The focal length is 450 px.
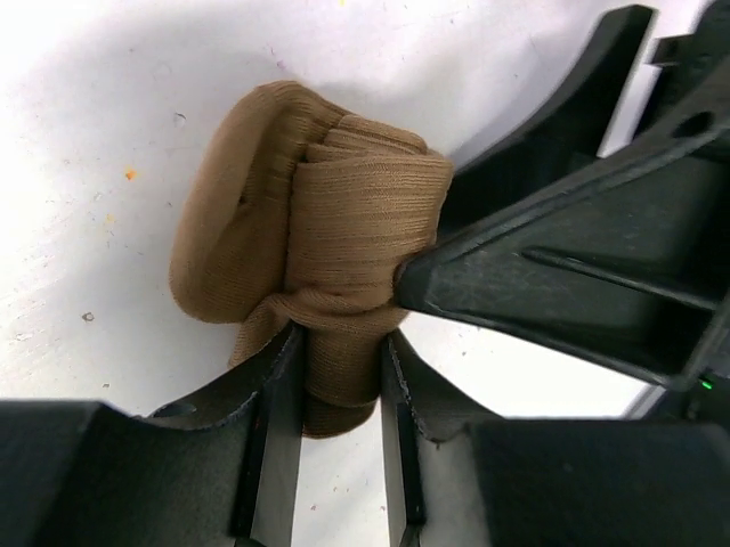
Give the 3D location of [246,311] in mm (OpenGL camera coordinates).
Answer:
(-35, -11, -134)

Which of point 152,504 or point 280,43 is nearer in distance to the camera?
point 152,504

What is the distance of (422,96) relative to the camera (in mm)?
177

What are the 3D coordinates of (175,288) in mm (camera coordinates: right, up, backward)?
(-52, -3, -122)

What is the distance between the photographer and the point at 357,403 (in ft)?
0.437

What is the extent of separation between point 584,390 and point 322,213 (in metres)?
0.270

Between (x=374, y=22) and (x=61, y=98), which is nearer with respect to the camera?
(x=61, y=98)

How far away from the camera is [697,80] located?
0.440 ft

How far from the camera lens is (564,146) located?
0.163 m

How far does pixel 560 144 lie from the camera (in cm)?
16.3

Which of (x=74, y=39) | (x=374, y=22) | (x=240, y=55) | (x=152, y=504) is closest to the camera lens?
(x=152, y=504)

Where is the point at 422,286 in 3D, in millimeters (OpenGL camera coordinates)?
(16, -3, -120)

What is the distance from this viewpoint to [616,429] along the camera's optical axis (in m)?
0.033

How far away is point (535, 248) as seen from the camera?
0.116 metres

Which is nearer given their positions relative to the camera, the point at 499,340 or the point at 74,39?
the point at 74,39

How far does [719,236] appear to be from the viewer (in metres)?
0.111

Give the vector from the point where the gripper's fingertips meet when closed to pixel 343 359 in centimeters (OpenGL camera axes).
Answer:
(0.0, -0.6, 2.1)

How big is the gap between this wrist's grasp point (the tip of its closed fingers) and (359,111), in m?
0.080

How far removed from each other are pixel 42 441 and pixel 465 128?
191mm

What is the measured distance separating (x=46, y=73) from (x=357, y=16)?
0.097 meters

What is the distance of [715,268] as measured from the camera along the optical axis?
4.38 inches

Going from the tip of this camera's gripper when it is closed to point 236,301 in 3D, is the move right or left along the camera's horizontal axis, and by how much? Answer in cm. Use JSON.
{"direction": "left", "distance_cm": 3.1}

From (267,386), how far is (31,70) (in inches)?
3.94

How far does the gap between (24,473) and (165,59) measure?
0.411 ft

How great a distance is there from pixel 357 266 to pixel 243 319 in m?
0.042

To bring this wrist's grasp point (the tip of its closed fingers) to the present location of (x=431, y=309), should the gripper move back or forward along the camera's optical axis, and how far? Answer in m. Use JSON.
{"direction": "back", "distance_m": 0.027}

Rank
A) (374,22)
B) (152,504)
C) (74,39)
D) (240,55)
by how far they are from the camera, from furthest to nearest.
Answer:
(374,22)
(240,55)
(74,39)
(152,504)
